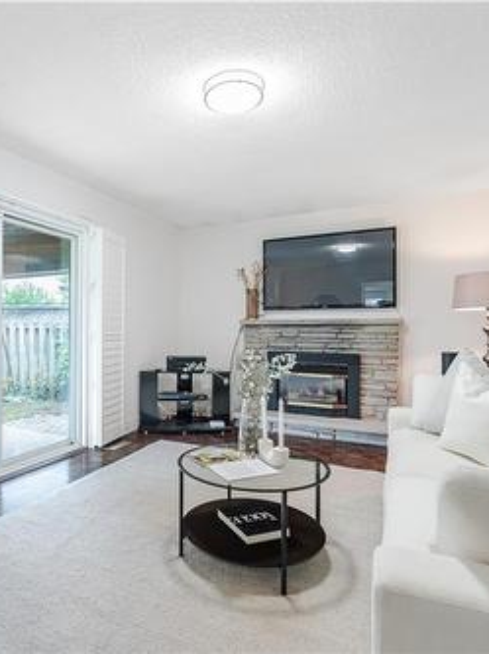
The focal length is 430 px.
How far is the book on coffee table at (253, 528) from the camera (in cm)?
209.2
